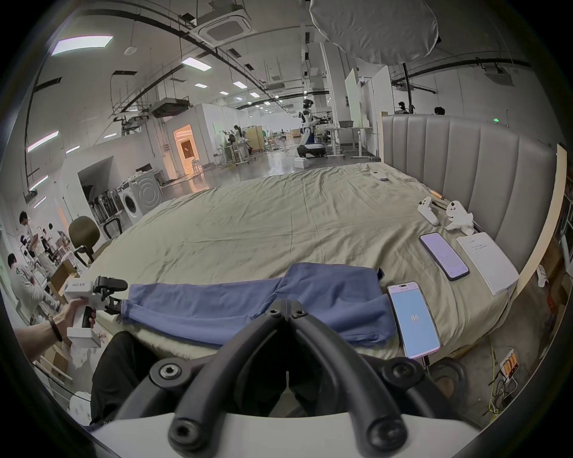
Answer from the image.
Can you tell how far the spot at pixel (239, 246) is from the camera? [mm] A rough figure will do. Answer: Approximately 502 mm.
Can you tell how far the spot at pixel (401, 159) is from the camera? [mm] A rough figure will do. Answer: Approximately 799 mm.
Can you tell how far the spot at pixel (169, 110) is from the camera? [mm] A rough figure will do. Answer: Approximately 4594 mm.
